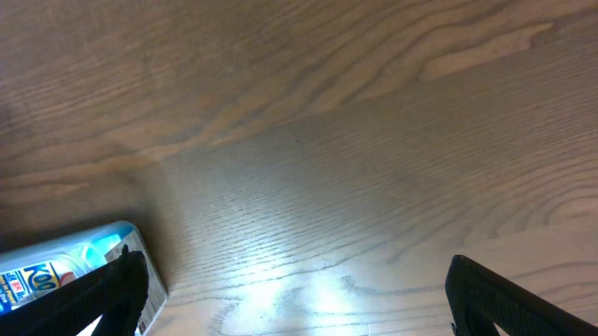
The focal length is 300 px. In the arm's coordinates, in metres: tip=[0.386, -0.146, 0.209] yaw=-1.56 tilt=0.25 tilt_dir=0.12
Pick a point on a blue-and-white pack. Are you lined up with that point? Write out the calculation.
Blue-and-white pack: at (56, 272)
Where the gripper would land: (303, 163)
Gap right in the picture ≈ -0.257 m
Gap up in the picture ≈ -0.113 m
Picture right, in the arm's axes = (cos(yaw), sin(yaw)) = (cos(-1.56), sin(-1.56)) = (0.011, -1.000)
Picture up, in the arm's axes = (-sin(yaw), cos(yaw)) = (1.000, 0.011)
Move = gap right × picture right + gap up × picture up = -0.257 × (0.011, -1.000) + (-0.113) × (1.000, 0.011) = (-0.116, 0.256) m
Goal = tip + move = (0.386, -0.146) + (-0.116, 0.256) = (0.270, 0.110) m
Distance to move = √((-0.116)² + 0.256²) = 0.281 m
Lined up (within 0.02 m)? 0.281 ≥ 0.02, so no
